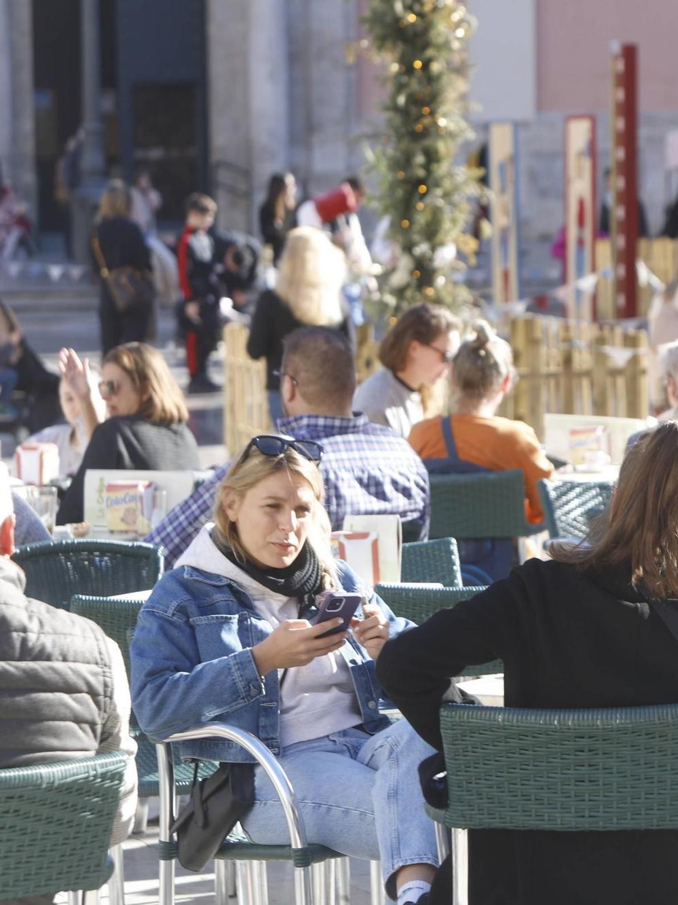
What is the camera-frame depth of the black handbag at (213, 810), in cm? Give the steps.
Edge pixels: (239, 763), (186, 869)
Real size parallel to the image plane ≈ 24.1 cm
Apparent size = √((239 - 186)² + (869 - 763)²) = 119 px
Focal length ≈ 3260 px
Distance from the camera = focal length × real size / apparent size = 3260 × 24.1 / 119 = 660.2 cm
